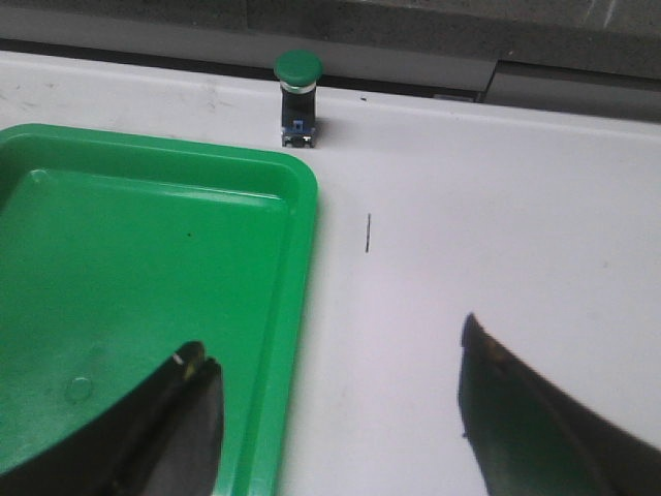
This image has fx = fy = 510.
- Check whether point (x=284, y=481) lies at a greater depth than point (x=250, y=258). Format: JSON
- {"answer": false}
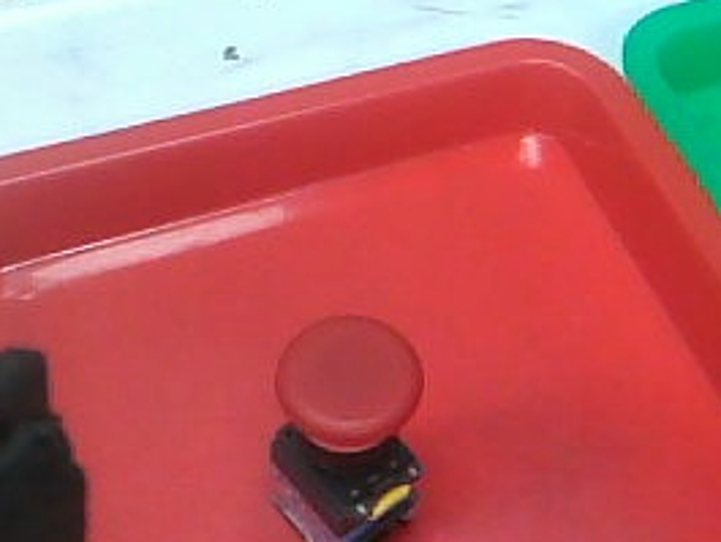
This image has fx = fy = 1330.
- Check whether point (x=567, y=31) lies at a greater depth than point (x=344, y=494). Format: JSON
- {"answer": true}
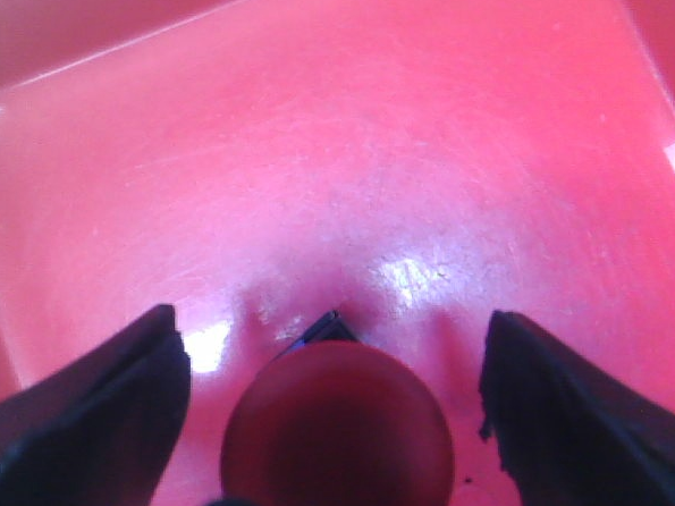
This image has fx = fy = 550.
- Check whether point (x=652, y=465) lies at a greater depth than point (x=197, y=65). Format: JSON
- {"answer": false}
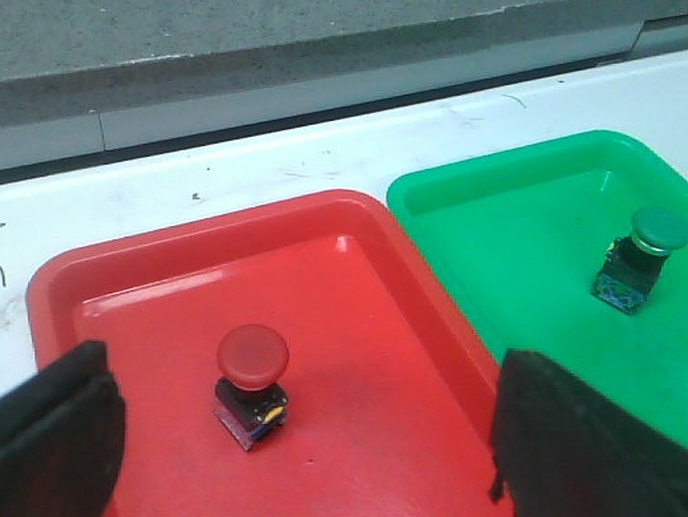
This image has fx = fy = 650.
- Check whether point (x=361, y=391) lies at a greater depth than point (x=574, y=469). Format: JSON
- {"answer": true}
